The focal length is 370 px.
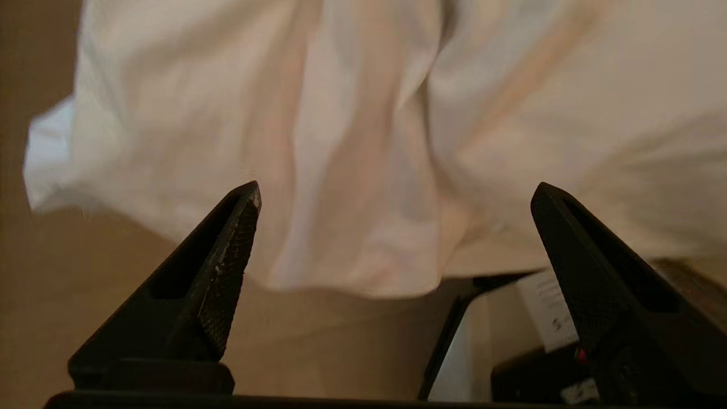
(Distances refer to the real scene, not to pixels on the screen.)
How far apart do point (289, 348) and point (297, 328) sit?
4.4 cm

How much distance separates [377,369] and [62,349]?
25.24 inches

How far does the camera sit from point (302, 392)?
2.432 feet

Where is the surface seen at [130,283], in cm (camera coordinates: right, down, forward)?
(-50.1, 15.1, 76.1)

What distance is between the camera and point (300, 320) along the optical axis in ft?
2.451

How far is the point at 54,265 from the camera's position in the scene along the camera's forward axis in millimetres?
764

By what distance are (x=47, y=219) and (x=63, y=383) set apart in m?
0.341

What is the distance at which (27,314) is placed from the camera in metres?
0.743

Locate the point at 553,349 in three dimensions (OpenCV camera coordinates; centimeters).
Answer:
(24.3, 18.2, 48.3)

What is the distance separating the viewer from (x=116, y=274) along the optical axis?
0.763m

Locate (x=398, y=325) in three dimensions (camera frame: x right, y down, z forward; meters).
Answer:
(0.060, 0.229, 0.740)

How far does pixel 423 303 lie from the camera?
748 mm

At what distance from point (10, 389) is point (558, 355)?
3.274ft

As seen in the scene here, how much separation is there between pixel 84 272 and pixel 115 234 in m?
0.099

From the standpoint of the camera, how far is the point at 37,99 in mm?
851

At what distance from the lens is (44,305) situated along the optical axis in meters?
0.748

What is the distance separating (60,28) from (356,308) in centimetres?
100.1

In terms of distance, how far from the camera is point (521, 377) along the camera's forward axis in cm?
47.0
